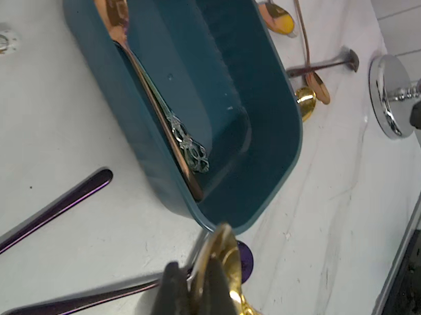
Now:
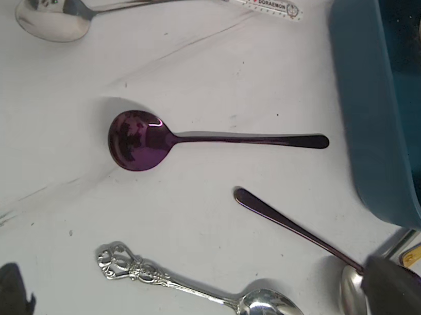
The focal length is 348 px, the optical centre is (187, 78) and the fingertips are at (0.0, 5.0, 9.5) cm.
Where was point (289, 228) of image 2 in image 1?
[87, 306]
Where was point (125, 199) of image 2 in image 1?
out of view
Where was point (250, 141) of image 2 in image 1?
out of view
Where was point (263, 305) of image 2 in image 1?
out of view
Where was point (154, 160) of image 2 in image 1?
out of view
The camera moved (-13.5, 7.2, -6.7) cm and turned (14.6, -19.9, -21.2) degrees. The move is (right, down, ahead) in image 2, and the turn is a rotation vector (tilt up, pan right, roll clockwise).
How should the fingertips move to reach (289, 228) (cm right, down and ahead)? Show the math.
In image 1: (87, 306)
Lens distortion: small
Without the rotation = (87, 306) rotated by (-14.6, 19.9, 21.2) degrees = (100, 390)
Disparity in x = 100 - 289 = -189 px
Pixels from centre = 100 - 187 = -87 px
Depth = (focal length × move right - pixels from centre × move ahead) / disparity = (348 × (-13.5) - (-87) × (-6.7)) / (-189) = (-4698 - 582.9) / (-189) = -5280.9 / (-189) = 27.9 cm
Right of the camera ≈ 8.1 cm
Down from the camera ≈ 11.3 cm
From the fingertips = (right, down, depth) - fingertips = (8.1, 11.3, 27.9) - (0.0, 5.0, 9.5) = (8.1, 6.3, 18.4) cm
Between the fingers? no
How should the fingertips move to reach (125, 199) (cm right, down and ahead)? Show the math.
In image 1: out of view, so can't triangulate
Depth ≈ 24.2 cm
Right of the camera ≈ -4.3 cm
Down from the camera ≈ 7.9 cm
From the fingertips = (right, down, depth) - fingertips = (-4.3, 7.9, 24.2) - (0.0, 5.0, 9.5) = (-4.3, 2.9, 14.7) cm
Between the fingers? no
